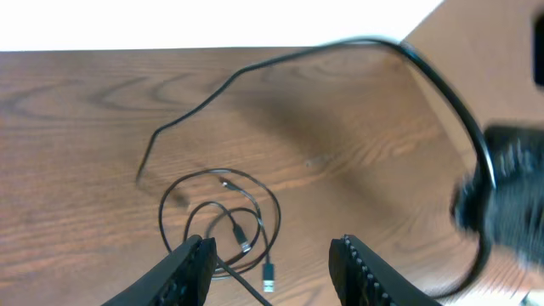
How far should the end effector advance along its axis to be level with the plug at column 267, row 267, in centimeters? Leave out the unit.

26.3

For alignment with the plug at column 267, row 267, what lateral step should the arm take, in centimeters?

1.1 to the left

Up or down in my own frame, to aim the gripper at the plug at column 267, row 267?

down

